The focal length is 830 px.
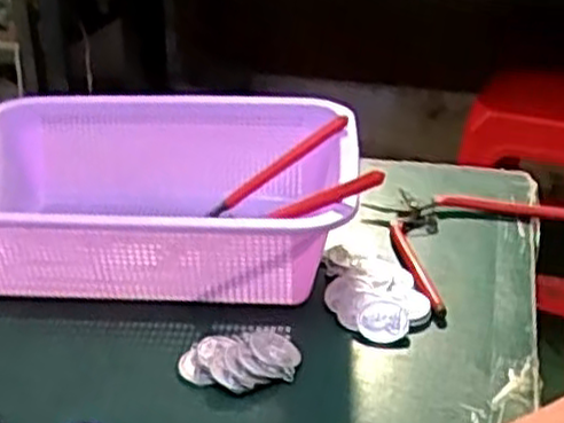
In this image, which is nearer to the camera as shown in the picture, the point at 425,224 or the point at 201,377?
the point at 201,377

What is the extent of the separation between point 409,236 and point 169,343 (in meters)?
0.189

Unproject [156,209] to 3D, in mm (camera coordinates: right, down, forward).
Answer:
(-96, -2, 627)

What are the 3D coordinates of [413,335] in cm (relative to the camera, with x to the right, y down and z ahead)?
(7.4, 7.0, 47.1)

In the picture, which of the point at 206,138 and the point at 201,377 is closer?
the point at 201,377

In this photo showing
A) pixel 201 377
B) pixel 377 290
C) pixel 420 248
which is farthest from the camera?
pixel 420 248

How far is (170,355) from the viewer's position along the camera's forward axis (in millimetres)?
456

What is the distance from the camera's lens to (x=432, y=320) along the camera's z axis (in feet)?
1.581

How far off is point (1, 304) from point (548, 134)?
1.195 meters

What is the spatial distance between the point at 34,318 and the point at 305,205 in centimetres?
17.5

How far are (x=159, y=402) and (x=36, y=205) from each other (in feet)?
0.759

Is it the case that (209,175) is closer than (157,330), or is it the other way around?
(157,330)

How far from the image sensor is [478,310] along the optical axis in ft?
1.623

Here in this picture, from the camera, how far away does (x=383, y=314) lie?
18.67 inches

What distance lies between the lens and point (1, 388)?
0.437 meters

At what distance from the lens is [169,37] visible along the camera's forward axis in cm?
199.6

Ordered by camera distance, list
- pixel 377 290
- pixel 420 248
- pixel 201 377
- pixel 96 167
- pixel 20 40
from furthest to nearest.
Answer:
pixel 20 40 → pixel 96 167 → pixel 420 248 → pixel 377 290 → pixel 201 377

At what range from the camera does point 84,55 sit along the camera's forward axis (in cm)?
185.7

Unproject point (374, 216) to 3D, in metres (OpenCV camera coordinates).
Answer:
(0.065, 0.003, 0.592)

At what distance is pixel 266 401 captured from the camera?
1.391 ft

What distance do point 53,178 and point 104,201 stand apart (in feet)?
0.135

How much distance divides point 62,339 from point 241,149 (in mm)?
205

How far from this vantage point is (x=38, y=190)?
1.959 feet
